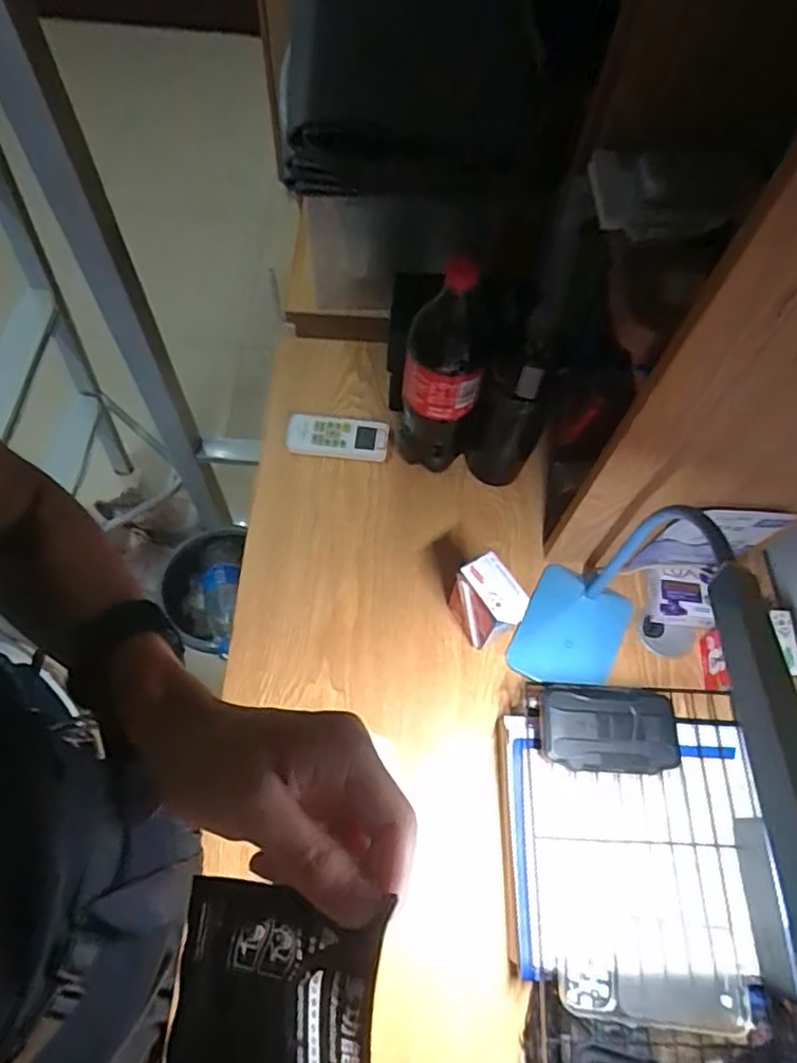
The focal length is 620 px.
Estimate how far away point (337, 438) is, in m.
0.791
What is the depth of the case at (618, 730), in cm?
58.2
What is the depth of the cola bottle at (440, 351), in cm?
69.0
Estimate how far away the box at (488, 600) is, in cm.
65.8
